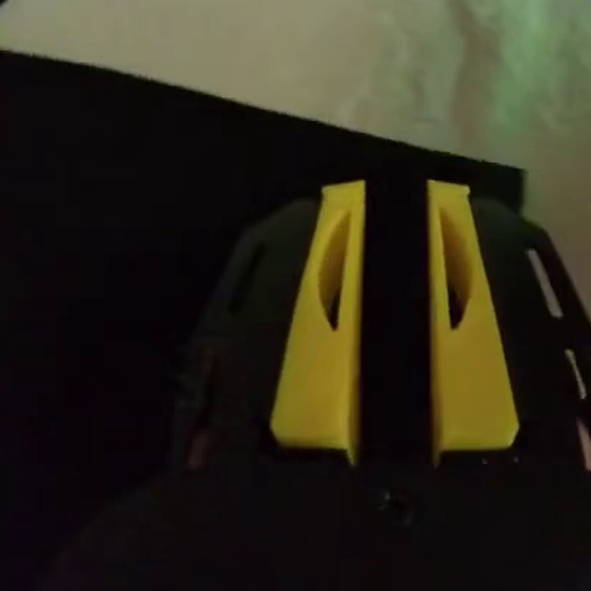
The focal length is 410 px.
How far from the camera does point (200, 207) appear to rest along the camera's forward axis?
0.684ft

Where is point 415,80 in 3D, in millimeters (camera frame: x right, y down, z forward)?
(62, -114, 193)

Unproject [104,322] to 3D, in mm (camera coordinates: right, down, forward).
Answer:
(-102, 18, 215)

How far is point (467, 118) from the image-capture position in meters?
0.186

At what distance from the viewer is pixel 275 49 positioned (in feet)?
0.696

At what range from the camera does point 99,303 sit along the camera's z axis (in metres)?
0.217

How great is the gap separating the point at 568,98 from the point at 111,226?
0.264m

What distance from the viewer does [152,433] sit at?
206mm

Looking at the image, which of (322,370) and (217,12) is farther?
(217,12)

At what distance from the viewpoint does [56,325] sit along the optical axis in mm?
222

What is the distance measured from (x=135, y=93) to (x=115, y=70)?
1.30 inches

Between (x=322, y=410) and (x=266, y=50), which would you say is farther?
(x=266, y=50)

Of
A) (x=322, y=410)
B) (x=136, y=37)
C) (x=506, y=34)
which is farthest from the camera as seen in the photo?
(x=136, y=37)

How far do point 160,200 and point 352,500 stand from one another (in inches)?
7.63

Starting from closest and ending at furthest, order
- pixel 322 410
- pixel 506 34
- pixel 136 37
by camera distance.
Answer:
pixel 322 410 < pixel 506 34 < pixel 136 37

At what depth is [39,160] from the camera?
9.24 inches

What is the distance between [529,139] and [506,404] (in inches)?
6.84

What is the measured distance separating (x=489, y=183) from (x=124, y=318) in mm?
197

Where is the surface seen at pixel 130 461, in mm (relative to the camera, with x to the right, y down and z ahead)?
(-87, 88, 207)

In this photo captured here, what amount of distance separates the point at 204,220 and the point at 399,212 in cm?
9.8

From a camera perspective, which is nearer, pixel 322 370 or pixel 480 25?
pixel 322 370

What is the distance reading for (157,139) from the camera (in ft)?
0.714

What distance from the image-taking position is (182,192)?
0.211 meters
